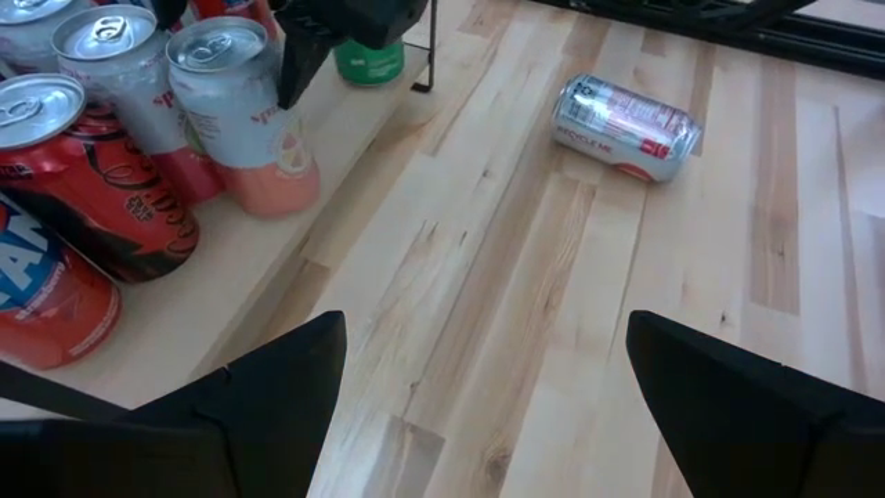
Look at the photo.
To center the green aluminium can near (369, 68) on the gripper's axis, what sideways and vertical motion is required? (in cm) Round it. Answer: 8 centimetres to the left and 7 centimetres up
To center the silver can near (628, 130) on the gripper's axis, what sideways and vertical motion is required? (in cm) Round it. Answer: 15 centimetres to the right and 2 centimetres up
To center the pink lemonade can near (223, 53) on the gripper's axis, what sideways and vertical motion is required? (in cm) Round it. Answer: 13 centimetres to the left and 7 centimetres up
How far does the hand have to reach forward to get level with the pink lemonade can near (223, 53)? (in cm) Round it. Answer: approximately 17 centimetres
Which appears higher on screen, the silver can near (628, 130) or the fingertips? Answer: the silver can near (628, 130)
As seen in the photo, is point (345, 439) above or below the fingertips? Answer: below
